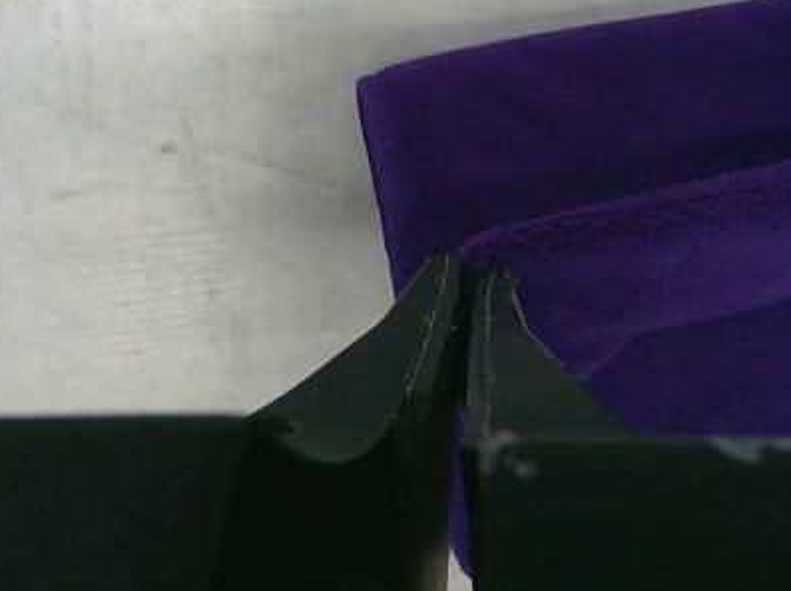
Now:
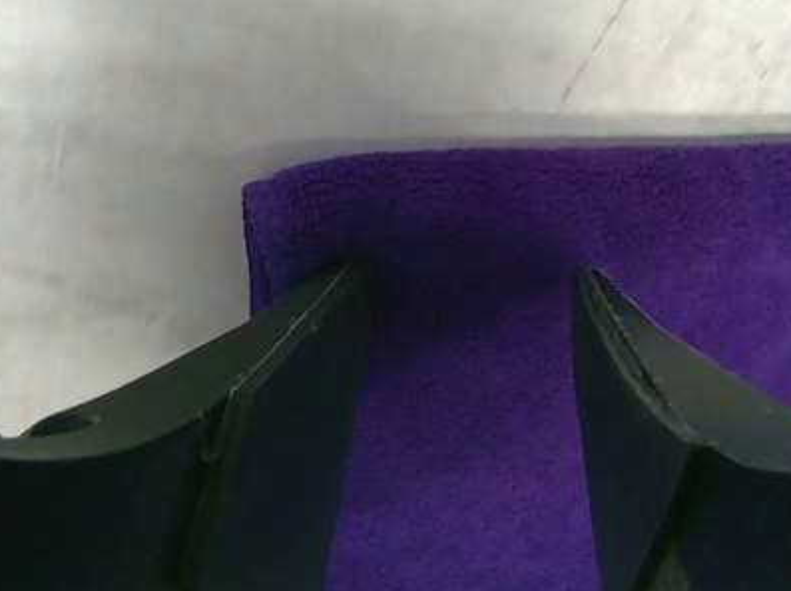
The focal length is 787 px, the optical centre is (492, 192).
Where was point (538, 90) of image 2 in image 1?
out of view
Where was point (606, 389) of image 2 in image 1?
on the gripper
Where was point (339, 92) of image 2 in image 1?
[415, 4]
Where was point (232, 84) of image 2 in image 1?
[348, 11]
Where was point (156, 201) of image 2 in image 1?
[318, 99]
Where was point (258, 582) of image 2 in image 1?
on the gripper
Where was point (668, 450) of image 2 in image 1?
on the gripper
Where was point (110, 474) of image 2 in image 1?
on the gripper
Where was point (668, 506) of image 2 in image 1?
on the gripper
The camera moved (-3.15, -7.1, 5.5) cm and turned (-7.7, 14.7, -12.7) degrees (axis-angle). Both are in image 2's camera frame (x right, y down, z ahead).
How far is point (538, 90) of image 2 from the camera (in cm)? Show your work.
In image 1: out of view, so can't triangulate
Depth ~ 15.6 cm
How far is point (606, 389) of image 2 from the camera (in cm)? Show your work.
In image 1: it moves with the camera, so can't triangulate
Depth ~ 10.3 cm
